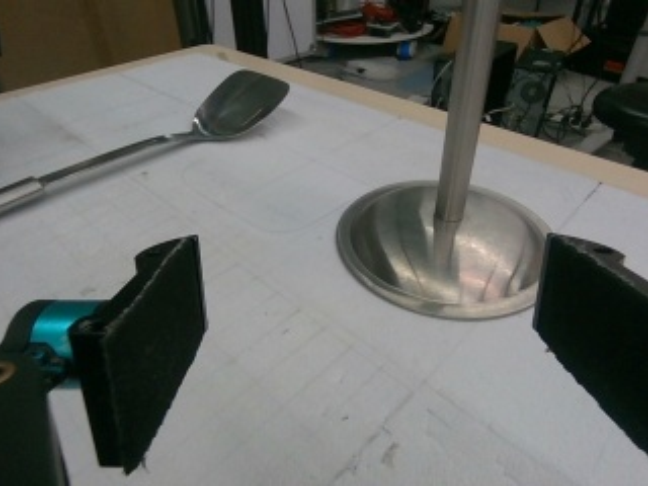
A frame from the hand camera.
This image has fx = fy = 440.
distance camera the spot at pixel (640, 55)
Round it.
63 in
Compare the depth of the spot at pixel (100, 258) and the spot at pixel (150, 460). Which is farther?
the spot at pixel (100, 258)
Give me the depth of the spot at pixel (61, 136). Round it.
18 in
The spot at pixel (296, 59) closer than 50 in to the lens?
no
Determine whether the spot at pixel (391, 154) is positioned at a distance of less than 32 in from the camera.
yes
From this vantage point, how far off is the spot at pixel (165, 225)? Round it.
13 in
